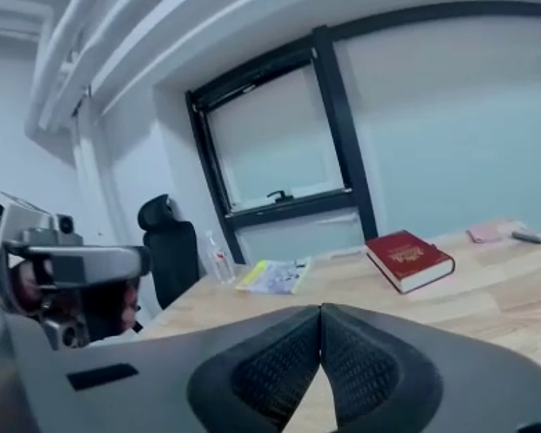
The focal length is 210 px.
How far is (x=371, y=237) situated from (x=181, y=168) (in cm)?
115.1

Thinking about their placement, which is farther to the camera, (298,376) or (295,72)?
(295,72)

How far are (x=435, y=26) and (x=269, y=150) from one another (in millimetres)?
1171

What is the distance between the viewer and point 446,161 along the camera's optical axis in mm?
796

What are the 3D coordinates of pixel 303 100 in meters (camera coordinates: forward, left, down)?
(1.034, -0.160, -0.637)

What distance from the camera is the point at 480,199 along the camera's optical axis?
0.75 meters

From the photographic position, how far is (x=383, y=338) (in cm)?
6.6

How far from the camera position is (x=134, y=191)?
1359mm

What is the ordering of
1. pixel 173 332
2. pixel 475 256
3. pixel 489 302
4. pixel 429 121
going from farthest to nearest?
pixel 429 121 → pixel 173 332 → pixel 475 256 → pixel 489 302

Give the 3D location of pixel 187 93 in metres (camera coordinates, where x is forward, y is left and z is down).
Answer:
(1.263, 0.584, -0.794)

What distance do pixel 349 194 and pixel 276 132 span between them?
1.831 ft

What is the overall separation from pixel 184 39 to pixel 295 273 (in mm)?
1268

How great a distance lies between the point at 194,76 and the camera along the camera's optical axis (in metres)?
1.10

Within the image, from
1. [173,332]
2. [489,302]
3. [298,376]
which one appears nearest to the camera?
[298,376]

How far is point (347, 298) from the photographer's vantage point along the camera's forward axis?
0.53 m

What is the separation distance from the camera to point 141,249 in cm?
16.5

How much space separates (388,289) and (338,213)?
0.69 metres

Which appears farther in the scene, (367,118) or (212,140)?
(212,140)

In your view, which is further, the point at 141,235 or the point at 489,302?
the point at 141,235

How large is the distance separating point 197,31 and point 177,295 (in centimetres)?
141.7

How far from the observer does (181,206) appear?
46.74 inches

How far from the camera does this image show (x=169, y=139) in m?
1.16

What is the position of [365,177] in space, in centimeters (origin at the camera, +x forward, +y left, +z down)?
(93.4, -46.3, -19.1)
